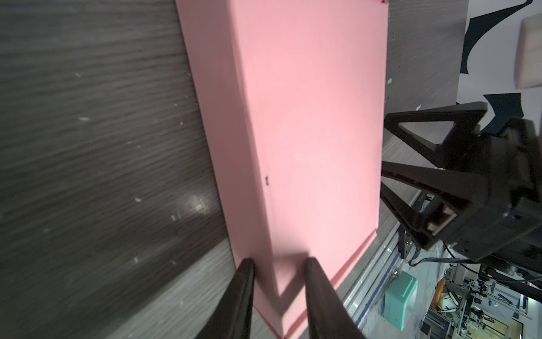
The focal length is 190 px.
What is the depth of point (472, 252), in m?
0.140
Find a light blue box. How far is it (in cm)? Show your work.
Position in the image: (399, 299)
Endpoints: (389, 321), (411, 275)
Apparent span = √((411 − 389)² + (321 − 275)²) = 51 px
True span ≈ 7.9 cm
Depth = focal length × true span / apparent span = 190 × 7.9 / 51 = 29.4 cm
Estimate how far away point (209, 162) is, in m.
0.098
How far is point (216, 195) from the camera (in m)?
0.104
